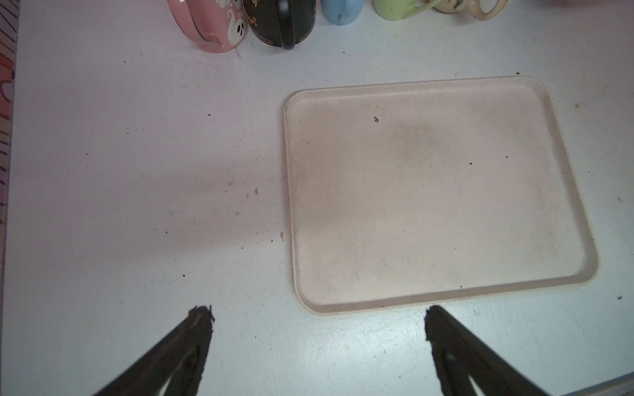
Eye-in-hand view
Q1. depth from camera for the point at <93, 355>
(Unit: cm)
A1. ~24.9 centimeters

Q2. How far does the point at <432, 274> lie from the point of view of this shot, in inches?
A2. ~10.8 inches

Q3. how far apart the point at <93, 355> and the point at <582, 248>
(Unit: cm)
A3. ~60.6 centimeters

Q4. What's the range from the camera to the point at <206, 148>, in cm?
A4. ~29.9 centimeters

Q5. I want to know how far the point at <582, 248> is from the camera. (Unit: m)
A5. ~0.287 meters

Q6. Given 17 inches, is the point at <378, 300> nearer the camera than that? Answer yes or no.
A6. yes

